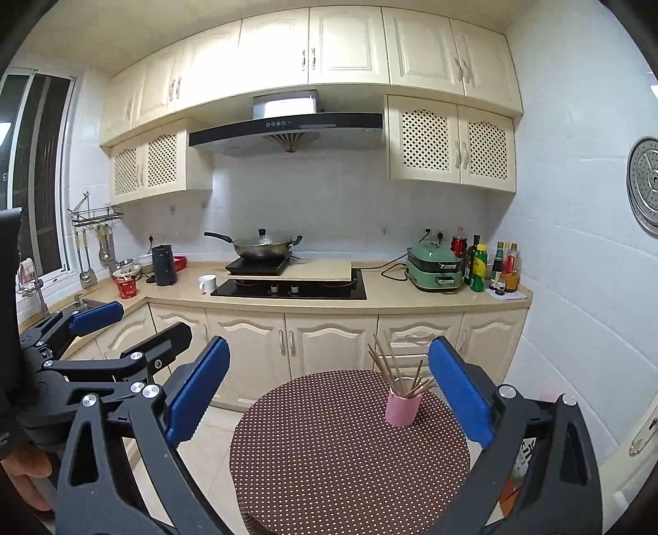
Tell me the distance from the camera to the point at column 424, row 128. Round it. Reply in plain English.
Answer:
The depth is 102 cm.
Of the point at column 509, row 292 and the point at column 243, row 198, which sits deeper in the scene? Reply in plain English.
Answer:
It's the point at column 243, row 198.
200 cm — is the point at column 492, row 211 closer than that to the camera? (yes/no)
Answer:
yes
